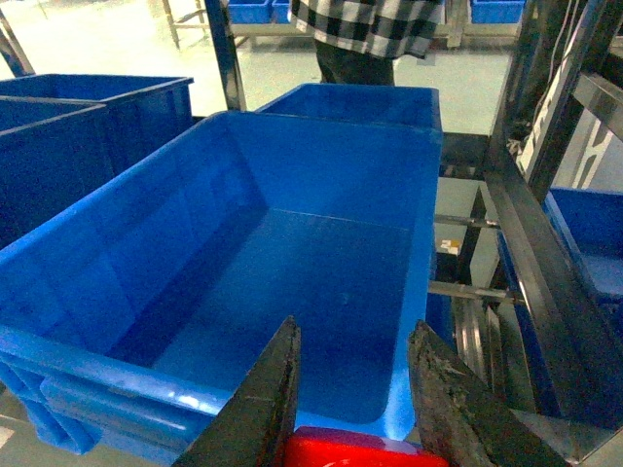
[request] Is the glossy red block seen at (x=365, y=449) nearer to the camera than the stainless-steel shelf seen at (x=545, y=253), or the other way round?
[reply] glossy red block
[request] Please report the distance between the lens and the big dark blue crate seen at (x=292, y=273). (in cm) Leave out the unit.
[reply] 54
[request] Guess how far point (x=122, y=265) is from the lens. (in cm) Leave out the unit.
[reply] 42
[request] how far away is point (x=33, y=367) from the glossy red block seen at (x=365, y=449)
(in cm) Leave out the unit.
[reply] 26
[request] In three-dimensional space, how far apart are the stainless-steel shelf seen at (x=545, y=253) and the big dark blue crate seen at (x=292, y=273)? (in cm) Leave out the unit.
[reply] 37
